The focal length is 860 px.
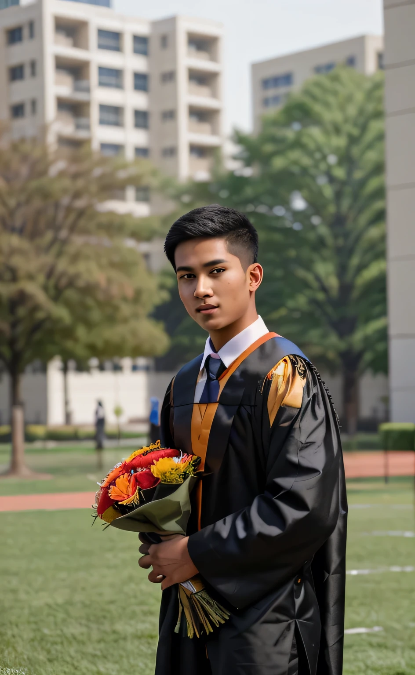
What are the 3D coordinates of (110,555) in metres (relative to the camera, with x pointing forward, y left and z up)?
(10.05, 1.14, -2.56)

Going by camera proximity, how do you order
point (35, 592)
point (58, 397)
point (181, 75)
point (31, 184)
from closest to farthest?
point (35, 592), point (31, 184), point (58, 397), point (181, 75)

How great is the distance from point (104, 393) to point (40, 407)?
423 cm

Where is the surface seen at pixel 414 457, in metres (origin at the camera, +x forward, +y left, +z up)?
(20.22, -4.90, -2.84)

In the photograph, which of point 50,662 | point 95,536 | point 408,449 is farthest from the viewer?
point 408,449

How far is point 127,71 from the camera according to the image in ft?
196

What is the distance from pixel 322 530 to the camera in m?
2.50

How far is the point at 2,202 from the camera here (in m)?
24.8

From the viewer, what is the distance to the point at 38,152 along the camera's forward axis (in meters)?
26.0

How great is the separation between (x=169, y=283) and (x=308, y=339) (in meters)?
10.8

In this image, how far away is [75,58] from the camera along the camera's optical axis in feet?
185

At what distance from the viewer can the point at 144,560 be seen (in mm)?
2627

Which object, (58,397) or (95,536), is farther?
(58,397)

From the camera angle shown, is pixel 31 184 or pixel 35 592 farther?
pixel 31 184

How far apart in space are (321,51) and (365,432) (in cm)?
3399

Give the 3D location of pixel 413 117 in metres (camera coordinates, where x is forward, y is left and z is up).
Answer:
(17.64, -4.24, 4.53)

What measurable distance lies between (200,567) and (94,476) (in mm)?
19915

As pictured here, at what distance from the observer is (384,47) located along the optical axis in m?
17.4

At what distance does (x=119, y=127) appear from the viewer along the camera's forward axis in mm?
59594

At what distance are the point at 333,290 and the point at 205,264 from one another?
117ft

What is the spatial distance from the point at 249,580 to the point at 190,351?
151 feet

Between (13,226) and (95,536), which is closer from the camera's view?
(95,536)

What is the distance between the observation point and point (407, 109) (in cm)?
1766
